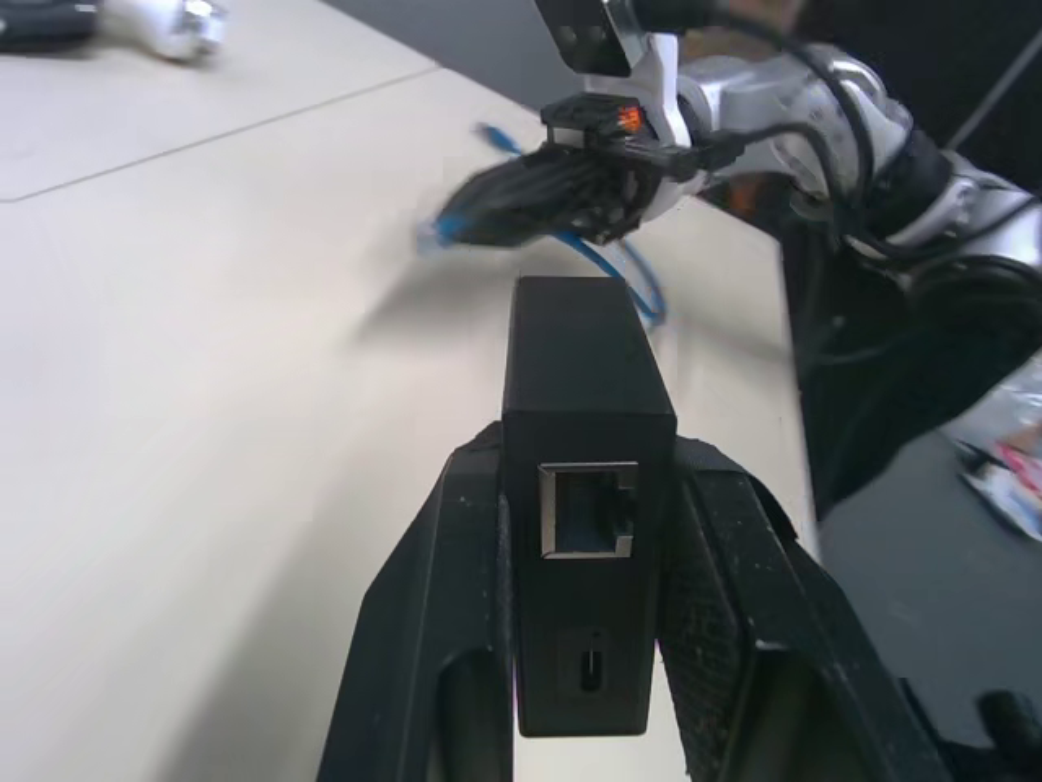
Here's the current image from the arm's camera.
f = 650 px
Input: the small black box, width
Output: approximately 18 mm
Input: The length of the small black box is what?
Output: approximately 74 mm
